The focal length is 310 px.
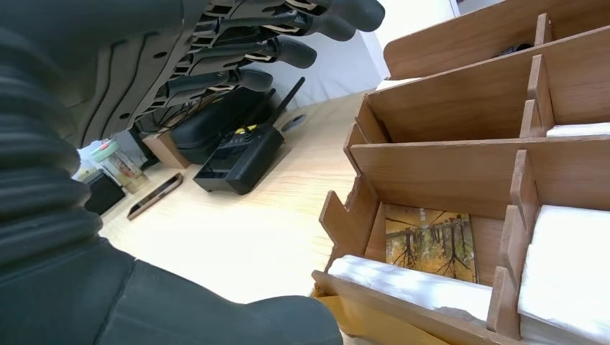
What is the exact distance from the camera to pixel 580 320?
10.4 centimetres

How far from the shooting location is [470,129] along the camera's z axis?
18.5 cm

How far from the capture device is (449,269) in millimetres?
169

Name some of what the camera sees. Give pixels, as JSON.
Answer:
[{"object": "black radio", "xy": [240, 154]}]

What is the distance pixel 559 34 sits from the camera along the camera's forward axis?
15.4 centimetres

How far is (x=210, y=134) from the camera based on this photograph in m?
0.693
